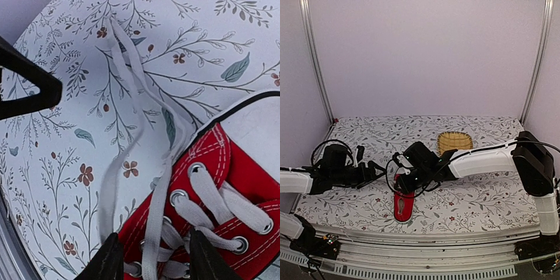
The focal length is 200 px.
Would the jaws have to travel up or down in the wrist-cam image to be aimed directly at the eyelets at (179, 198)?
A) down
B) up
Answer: B) up
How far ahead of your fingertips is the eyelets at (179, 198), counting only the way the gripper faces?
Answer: 0.4 inches
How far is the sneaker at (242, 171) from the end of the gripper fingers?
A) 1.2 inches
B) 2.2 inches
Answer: B) 2.2 inches
